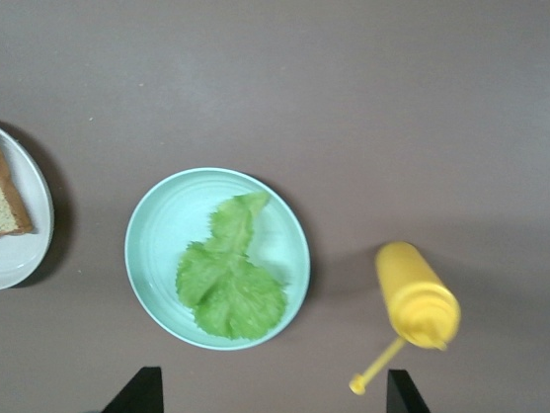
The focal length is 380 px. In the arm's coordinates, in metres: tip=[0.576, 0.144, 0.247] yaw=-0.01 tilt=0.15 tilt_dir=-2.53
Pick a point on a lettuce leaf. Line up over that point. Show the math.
Lettuce leaf: at (236, 300)
Spot straight below the gripper: (319, 247)
Offset right in the picture ≈ -0.088 m
Offset up in the picture ≈ -0.057 m
Picture right, in the arm's axes = (cos(yaw), sin(yaw)) = (cos(-0.01), sin(-0.01)) = (1.000, -0.010)
Picture up, in the arm's axes = (-sin(yaw), cos(yaw)) = (0.010, 1.000)
Move = offset right * picture right + offset up * picture up = -0.088 * (1.000, -0.010) + (-0.057) * (0.010, 1.000) = (-0.089, -0.056) m
Goal = tip + move = (0.576, 0.144) + (-0.089, -0.056) = (0.487, 0.088) m
Distance to move = sqrt((-0.089)^2 + (-0.056)^2) = 0.105 m
Lined up before the move (within 0.02 m)? 0.105 >= 0.02, so no
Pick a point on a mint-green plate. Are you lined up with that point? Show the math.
Mint-green plate: at (170, 217)
Spot straight below the gripper: (319, 247)
Offset right in the picture ≈ -0.160 m
Offset up in the picture ≈ 0.032 m
Picture right, in the arm's axes = (cos(yaw), sin(yaw)) = (cos(-0.01), sin(-0.01)) = (1.000, -0.010)
Picture up, in the arm's axes = (-sin(yaw), cos(yaw)) = (0.010, 1.000)
Move = offset right * picture right + offset up * picture up = -0.160 * (1.000, -0.010) + 0.032 * (0.010, 1.000) = (-0.160, 0.034) m
Goal = tip + move = (0.576, 0.144) + (-0.160, 0.034) = (0.416, 0.178) m
Distance to move = sqrt((-0.160)^2 + 0.034^2) = 0.164 m
Lined up (within 0.02 m)? 0.164 >= 0.02, so no
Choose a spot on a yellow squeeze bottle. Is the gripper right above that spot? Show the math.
Yellow squeeze bottle: at (423, 308)
Spot straight below the gripper: (319, 247)
Offset right in the picture ≈ 0.080 m
Offset up in the picture ≈ -0.007 m
Picture right, in the arm's axes = (cos(yaw), sin(yaw)) = (cos(-0.01), sin(-0.01)) = (1.000, -0.010)
Picture up, in the arm's axes = (-sin(yaw), cos(yaw)) = (0.010, 1.000)
Move = offset right * picture right + offset up * picture up = 0.080 * (1.000, -0.010) + (-0.007) * (0.010, 1.000) = (0.080, -0.008) m
Goal = tip + move = (0.576, 0.144) + (0.080, -0.008) = (0.656, 0.136) m
Distance to move = sqrt(0.080^2 + (-0.008)^2) = 0.080 m
Lined up (within 0.02 m)? 0.080 >= 0.02, so no
